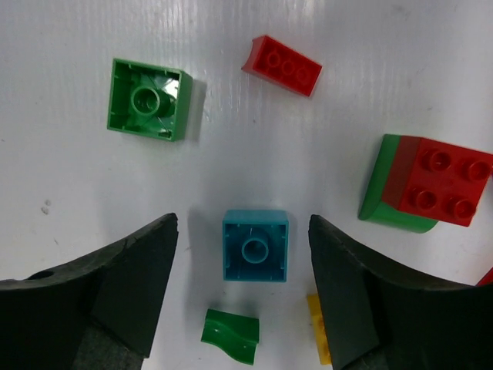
Prompt: The gripper needs to line up with the green brick at pixel x=149, y=95; what side-to-side move does that take, in m? Roughly is fine.
Response: Roughly 0.04 m left for the green brick at pixel x=149, y=95.

Prompt: With 0.06 m more along my pointing direction, would I still be short of the green brick at pixel x=149, y=95?
Response: No

Prompt: How far off is the small blue brick at pixel x=254, y=234 from the hand's fingertips, in m? Roughly is fine.
Response: Approximately 0.01 m.

